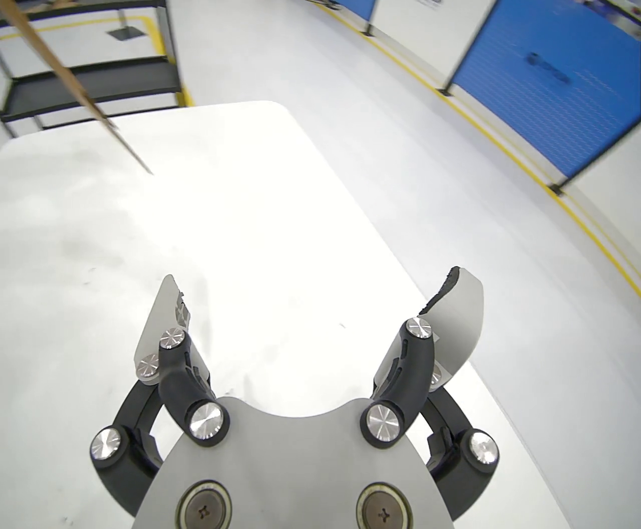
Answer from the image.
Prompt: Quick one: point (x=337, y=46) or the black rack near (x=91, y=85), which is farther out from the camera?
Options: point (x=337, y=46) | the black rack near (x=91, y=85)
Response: point (x=337, y=46)

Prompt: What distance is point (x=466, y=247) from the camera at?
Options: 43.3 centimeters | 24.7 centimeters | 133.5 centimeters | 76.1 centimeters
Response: 133.5 centimeters

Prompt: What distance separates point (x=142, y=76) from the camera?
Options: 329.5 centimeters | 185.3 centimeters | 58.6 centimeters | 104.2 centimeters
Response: 104.2 centimeters

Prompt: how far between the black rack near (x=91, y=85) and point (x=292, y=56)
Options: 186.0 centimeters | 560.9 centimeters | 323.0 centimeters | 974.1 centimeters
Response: 186.0 centimeters

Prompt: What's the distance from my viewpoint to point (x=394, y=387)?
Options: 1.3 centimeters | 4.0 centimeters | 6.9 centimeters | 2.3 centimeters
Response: 6.9 centimeters

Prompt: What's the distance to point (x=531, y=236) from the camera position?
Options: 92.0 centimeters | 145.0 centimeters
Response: 145.0 centimeters

